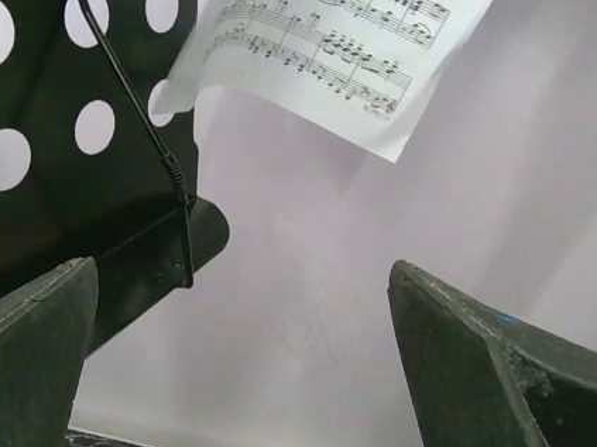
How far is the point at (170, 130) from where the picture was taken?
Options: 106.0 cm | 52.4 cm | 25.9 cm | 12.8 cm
25.9 cm
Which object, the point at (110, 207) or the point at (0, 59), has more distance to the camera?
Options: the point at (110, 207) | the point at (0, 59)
the point at (110, 207)
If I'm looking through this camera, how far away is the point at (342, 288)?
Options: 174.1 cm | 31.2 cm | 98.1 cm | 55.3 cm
55.3 cm
